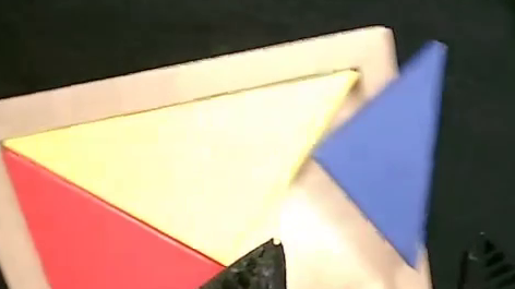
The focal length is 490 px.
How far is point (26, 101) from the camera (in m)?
0.139
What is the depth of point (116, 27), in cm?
14.0
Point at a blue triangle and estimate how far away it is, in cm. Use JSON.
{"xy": [378, 155], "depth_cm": 16.2}
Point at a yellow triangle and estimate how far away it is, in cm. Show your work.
Location: (200, 169)
Endpoints: (180, 105), (211, 257)
Apparent size = sqrt((211 - 180)^2 + (257 - 105)^2) = 155 px
True size: about 5.0 cm
Depth = focal length * true size / apparent size = 490 * 5.0 / 155 = 15.8 cm
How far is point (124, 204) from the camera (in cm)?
15.4
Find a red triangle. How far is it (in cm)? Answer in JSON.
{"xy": [118, 275], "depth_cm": 15.8}
